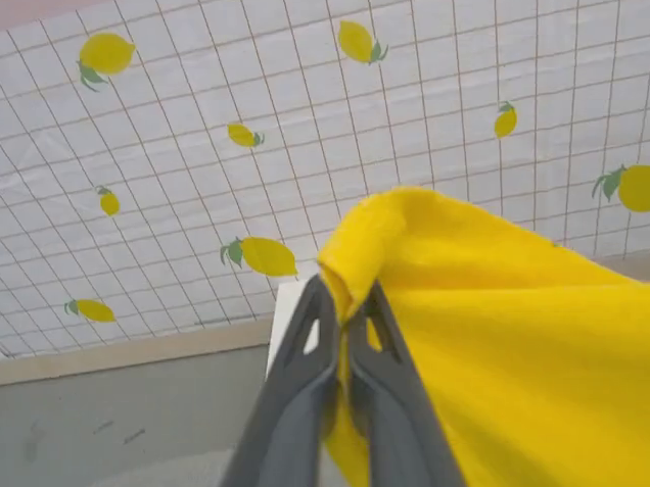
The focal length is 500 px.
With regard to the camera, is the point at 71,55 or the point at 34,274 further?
the point at 34,274

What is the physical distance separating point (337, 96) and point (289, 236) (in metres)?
0.242

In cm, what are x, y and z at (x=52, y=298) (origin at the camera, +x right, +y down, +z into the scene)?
(-49.1, 9.9, 88.9)

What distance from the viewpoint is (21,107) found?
68.5cm

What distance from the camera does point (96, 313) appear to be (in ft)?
2.992

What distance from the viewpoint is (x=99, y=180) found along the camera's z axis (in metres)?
0.752

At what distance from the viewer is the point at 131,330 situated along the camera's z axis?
939mm

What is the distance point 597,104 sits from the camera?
68.9cm

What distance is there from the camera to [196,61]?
654 mm

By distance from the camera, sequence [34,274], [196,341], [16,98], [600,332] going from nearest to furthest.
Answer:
1. [600,332]
2. [16,98]
3. [34,274]
4. [196,341]

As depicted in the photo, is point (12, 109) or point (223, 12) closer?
point (223, 12)

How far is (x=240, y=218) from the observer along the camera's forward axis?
79.4 cm

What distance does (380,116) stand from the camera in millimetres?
699

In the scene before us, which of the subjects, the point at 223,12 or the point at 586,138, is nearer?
the point at 223,12

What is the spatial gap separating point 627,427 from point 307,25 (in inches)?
23.95

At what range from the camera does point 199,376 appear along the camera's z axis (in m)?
0.942

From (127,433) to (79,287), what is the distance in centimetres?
27.4

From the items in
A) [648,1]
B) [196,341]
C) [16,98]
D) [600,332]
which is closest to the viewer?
[600,332]

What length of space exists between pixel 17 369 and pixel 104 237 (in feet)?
1.389

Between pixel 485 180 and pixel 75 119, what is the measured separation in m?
0.600

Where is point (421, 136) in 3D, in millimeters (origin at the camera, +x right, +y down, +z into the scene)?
(136, -154, 717)

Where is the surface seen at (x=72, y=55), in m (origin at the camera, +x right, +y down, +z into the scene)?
(-0.329, -0.245, 0.647)

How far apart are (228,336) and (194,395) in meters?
0.123
